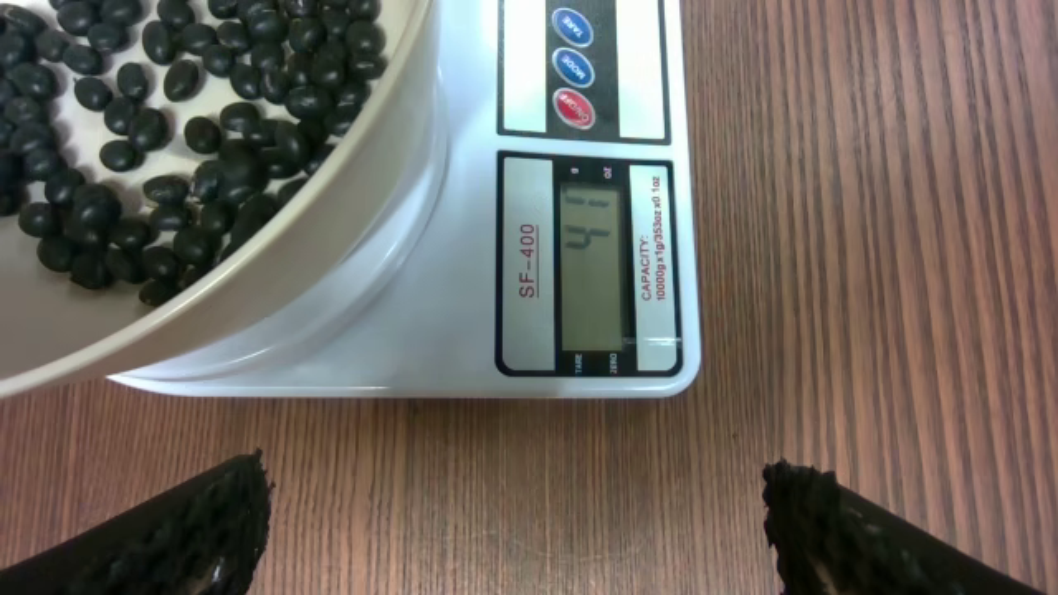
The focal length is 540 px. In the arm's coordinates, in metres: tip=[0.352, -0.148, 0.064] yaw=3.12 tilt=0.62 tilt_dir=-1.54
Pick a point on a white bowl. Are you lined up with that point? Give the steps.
White bowl: at (78, 333)
Spot straight below the gripper: (535, 443)
Error right in the image ~ -0.108 m
Error up in the image ~ 0.030 m
Image right, in the arm's axes = (cos(yaw), sin(yaw)) = (cos(3.12), sin(3.12)) = (-1.000, 0.022)
Image up, in the arm's axes = (-sin(yaw), cos(yaw)) = (-0.022, -1.000)
Move = error right * image right + error up * image up = -0.108 * (-1.000, 0.022) + 0.030 * (-0.022, -1.000) = (0.107, -0.032) m
Goal = tip + move = (0.352, -0.148) + (0.107, -0.032) = (0.459, -0.180) m
Length of the move = sqrt(0.107**2 + (-0.032)**2) = 0.112 m
Lined up (within 0.02 m)? 0.112 >= 0.02, so no
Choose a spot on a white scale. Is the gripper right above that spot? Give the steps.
White scale: at (513, 291)
Spot straight below the gripper: (535, 443)
Error right in the image ~ -0.006 m
Error up in the image ~ 0.045 m
Image right, in the arm's axes = (cos(yaw), sin(yaw)) = (cos(3.12), sin(3.12)) = (-1.000, 0.022)
Image up, in the arm's axes = (-sin(yaw), cos(yaw)) = (-0.022, -1.000)
Move = error right * image right + error up * image up = -0.006 * (-1.000, 0.022) + 0.045 * (-0.022, -1.000) = (0.005, -0.045) m
Goal = tip + move = (0.352, -0.148) + (0.005, -0.045) = (0.357, -0.193) m
Length of the move = sqrt(0.005**2 + (-0.045)**2) = 0.045 m
Lined up (within 0.02 m)? 0.045 >= 0.02, so no
